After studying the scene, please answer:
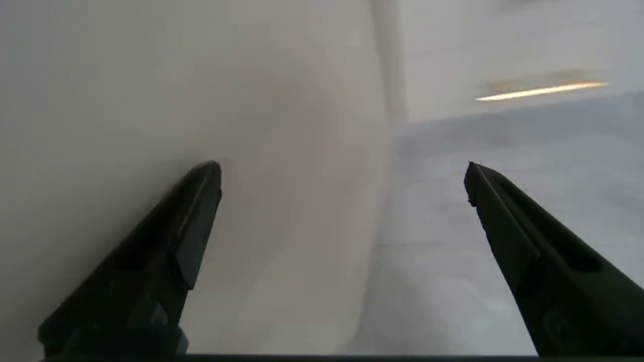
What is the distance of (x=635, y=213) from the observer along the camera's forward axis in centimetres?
59.0

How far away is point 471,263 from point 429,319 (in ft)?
0.45

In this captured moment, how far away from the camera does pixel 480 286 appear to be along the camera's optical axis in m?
0.63

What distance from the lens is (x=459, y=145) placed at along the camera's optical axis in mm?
719

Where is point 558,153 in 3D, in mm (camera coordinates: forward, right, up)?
(655, 481, 58)

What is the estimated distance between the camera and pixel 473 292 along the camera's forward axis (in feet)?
2.08

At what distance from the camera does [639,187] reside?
599 mm

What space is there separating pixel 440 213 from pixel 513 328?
245 millimetres

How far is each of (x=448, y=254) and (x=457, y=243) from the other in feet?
0.10

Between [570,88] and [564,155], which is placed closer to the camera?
[570,88]

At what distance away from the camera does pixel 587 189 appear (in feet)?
2.04

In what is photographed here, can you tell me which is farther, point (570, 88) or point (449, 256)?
point (449, 256)

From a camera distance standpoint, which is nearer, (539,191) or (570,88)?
(570,88)

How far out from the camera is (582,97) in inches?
18.17

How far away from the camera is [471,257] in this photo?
65.2 centimetres

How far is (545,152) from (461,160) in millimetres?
162

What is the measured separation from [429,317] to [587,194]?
384mm

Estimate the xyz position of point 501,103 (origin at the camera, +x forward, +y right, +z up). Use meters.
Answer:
(0.486, 0.270, 0.118)

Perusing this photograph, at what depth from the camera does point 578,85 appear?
0.44 m

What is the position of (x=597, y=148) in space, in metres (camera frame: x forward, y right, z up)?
(0.637, 0.543, 0.066)

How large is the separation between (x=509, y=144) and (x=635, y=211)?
0.786 ft
